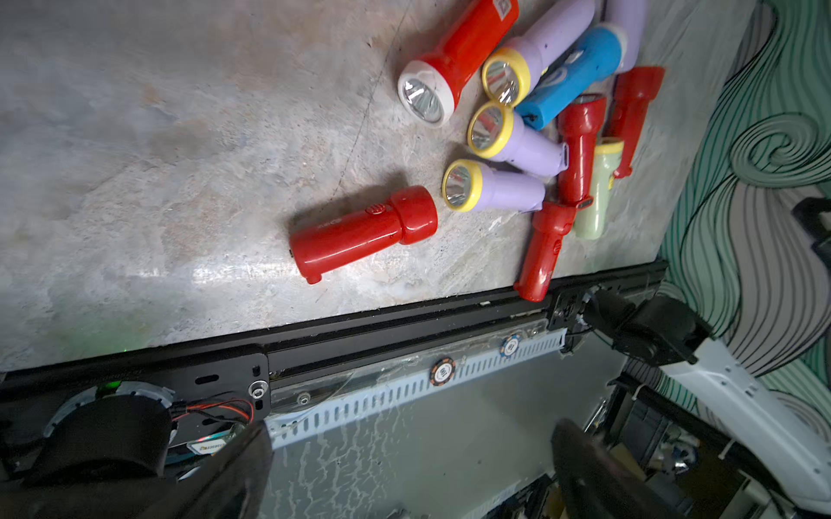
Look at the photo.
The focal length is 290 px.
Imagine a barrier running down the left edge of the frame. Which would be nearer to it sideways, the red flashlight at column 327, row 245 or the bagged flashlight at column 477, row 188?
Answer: The red flashlight
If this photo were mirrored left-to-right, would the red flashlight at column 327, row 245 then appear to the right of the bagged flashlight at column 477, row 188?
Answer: Yes
